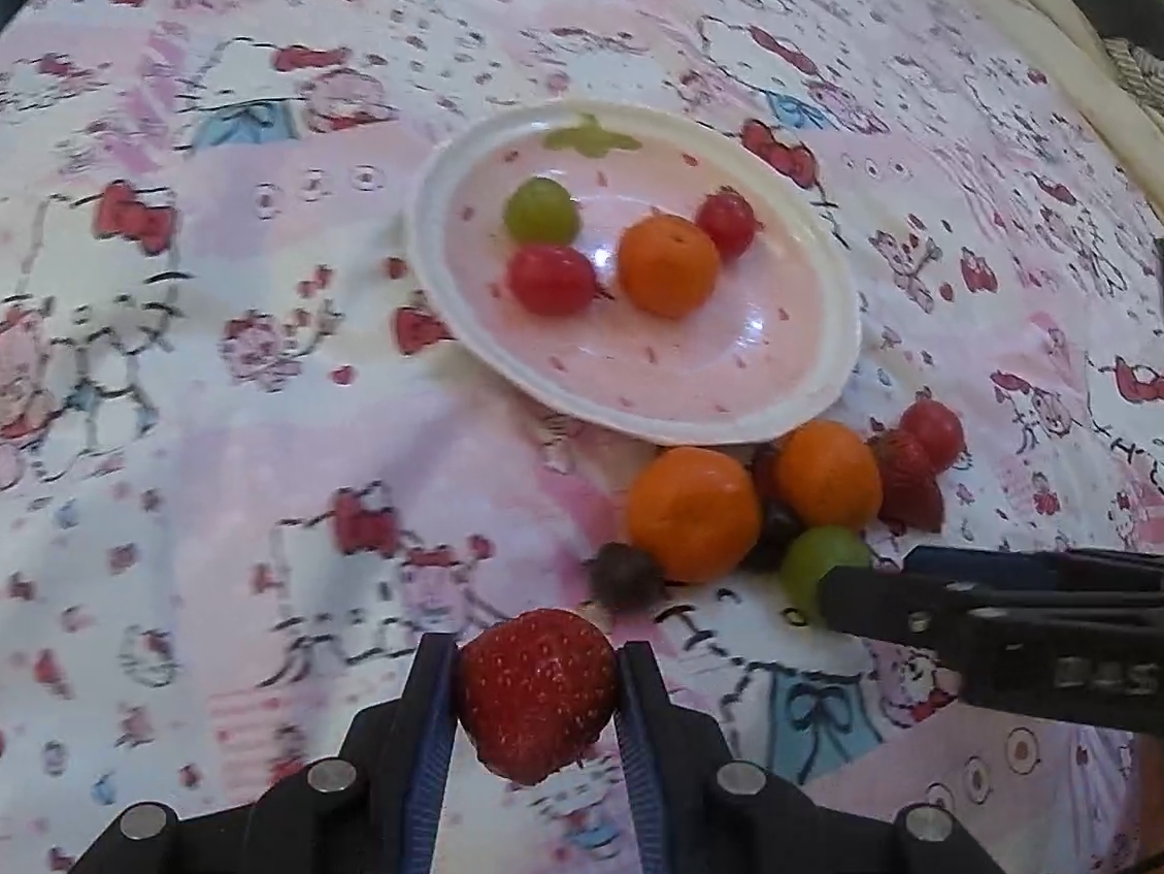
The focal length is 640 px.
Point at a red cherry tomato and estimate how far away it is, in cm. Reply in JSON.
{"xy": [555, 279], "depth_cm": 23.2}
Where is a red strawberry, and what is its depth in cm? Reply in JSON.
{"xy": [537, 679], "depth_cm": 10.3}
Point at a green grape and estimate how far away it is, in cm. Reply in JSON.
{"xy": [542, 213], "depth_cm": 24.2}
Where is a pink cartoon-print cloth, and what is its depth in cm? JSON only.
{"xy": [165, 464], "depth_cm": 17.4}
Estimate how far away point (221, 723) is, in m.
0.158
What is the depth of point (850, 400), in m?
0.249
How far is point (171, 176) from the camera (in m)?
0.217
